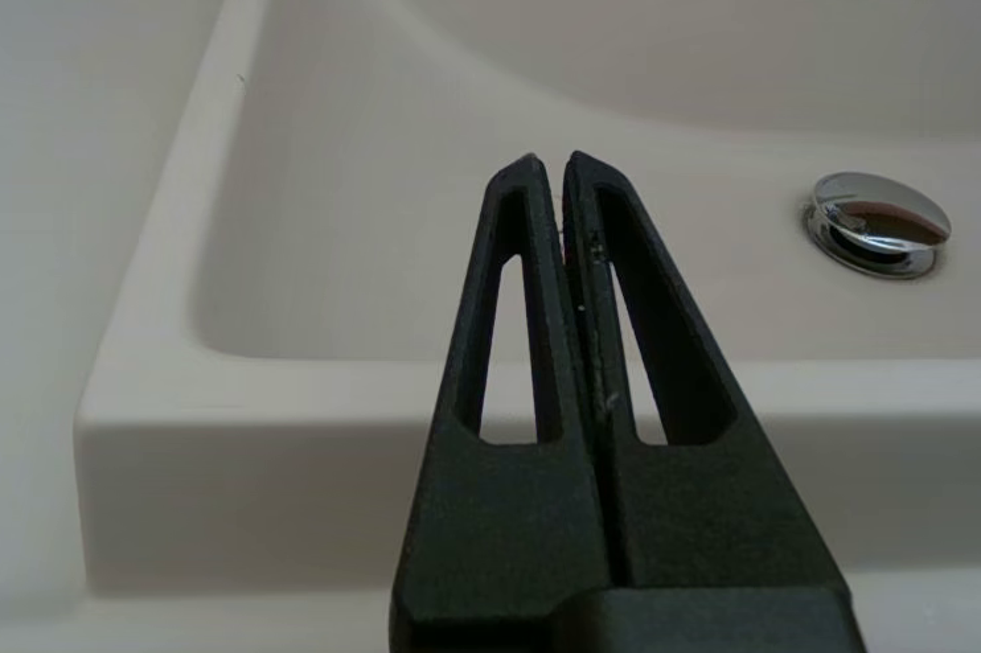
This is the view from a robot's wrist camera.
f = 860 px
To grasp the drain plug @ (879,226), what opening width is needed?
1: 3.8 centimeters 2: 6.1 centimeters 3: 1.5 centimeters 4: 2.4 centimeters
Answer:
2
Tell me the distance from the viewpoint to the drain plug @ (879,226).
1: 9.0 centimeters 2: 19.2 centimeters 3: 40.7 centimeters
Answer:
3
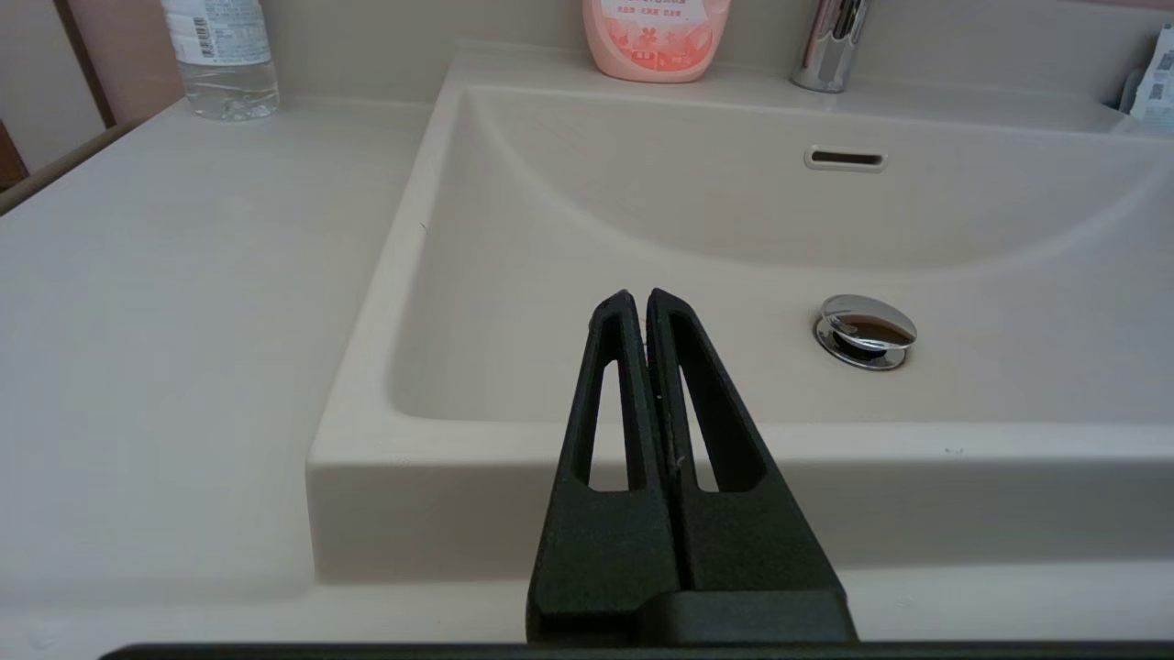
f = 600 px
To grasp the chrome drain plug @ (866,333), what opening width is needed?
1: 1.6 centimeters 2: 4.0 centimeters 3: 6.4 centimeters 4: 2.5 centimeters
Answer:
3
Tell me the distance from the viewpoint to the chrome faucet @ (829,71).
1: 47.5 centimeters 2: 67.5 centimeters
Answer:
1
